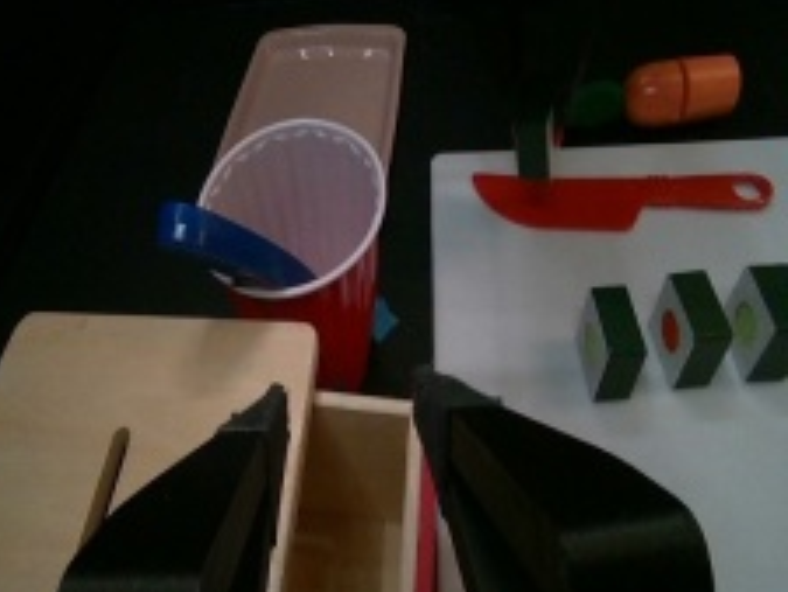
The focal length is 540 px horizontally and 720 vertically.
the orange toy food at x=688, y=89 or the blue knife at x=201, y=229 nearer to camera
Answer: The blue knife sits closer.
